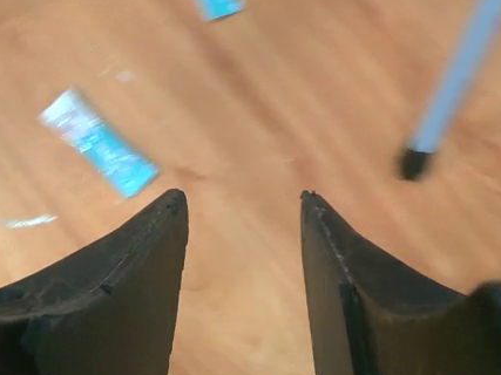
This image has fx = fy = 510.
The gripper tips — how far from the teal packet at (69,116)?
200 mm.
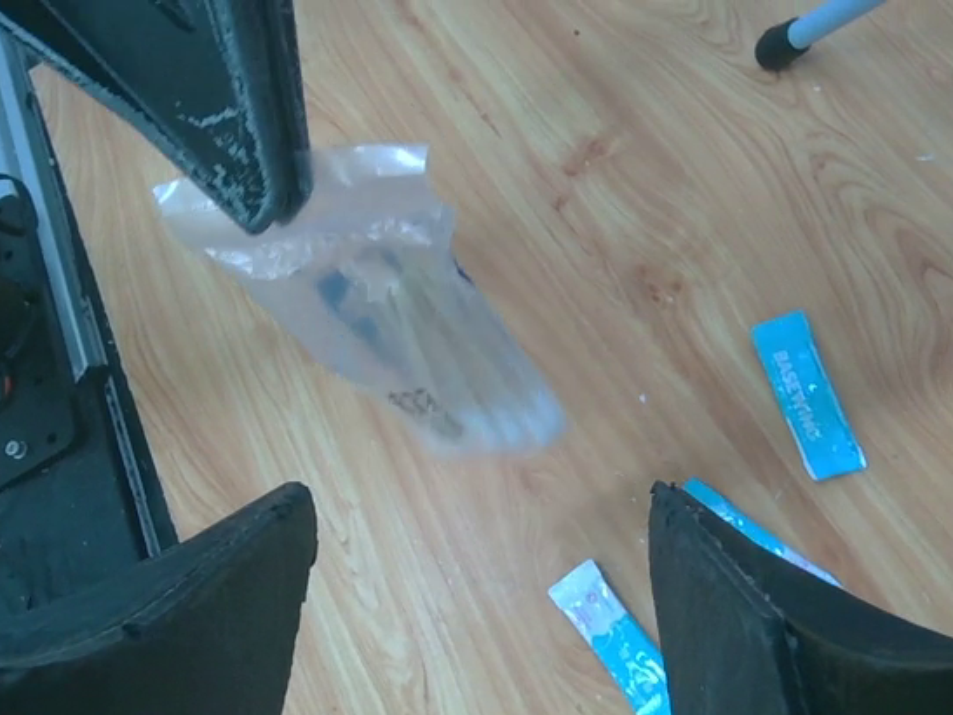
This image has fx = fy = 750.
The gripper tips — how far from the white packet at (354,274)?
52 mm.
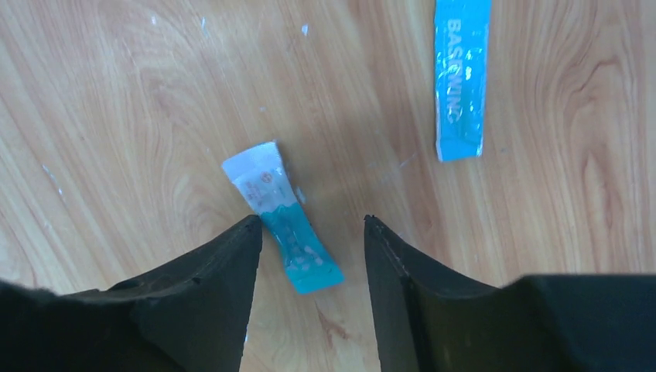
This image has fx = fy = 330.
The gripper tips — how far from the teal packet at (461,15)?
110 mm.
